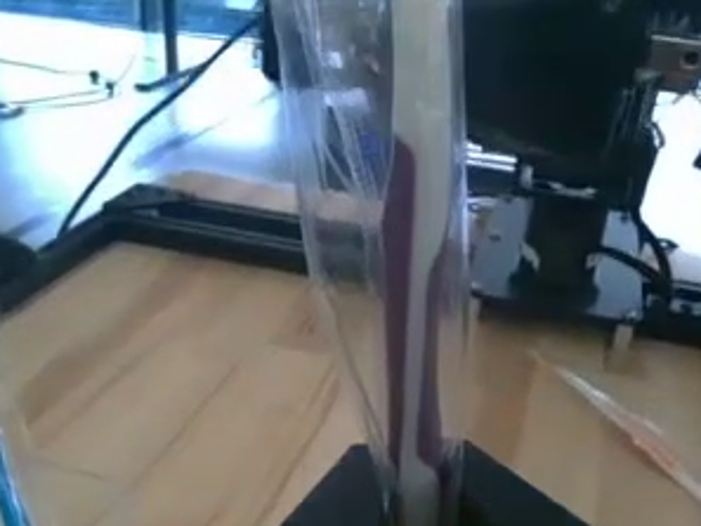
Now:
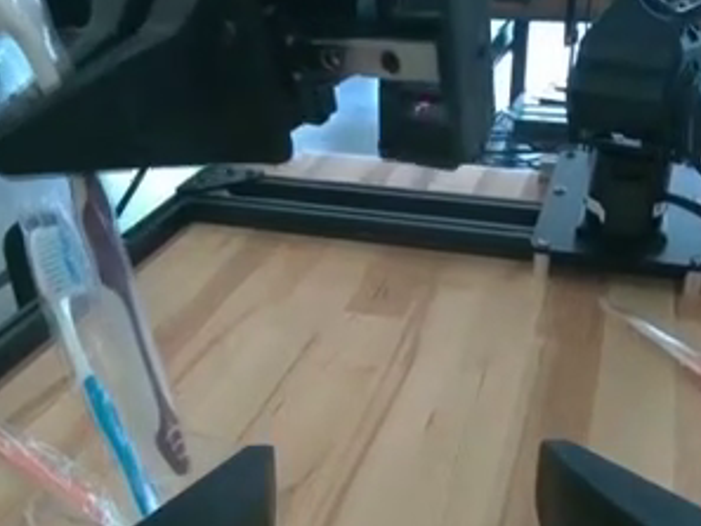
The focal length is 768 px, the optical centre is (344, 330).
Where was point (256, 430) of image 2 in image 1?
[157, 471]
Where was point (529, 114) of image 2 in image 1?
[472, 159]
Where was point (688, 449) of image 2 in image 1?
[611, 509]
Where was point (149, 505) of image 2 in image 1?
out of view
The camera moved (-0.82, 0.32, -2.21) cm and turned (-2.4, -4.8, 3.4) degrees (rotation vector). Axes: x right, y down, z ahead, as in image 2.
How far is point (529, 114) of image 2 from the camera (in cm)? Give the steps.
In image 1: (472, 159)
Lens distortion: small
Without the rotation = (472, 159) rotated by (2.4, 4.8, -3.4) degrees = (529, 112)
Shift in y = 112 - 114 = -2 px, too small to triangulate
Estimated depth ≈ 263.0 cm
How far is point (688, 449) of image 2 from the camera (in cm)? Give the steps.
In image 1: (611, 509)
Lens distortion: small
Without the rotation = (611, 509) rotated by (2.4, 4.8, -3.4) degrees = (692, 462)
Shift in y = 462 - 449 = 13 px
Pixels from centre = 462 - 330 = 132 px
Depth = (focal length × move down - pixels from centre × move ahead) / shift = (768 × 0.32 - 132 × (-2.21)) / 13 = (245.76 - (-291.72)) / 13 = 537.48 / 13 = 41.3 cm
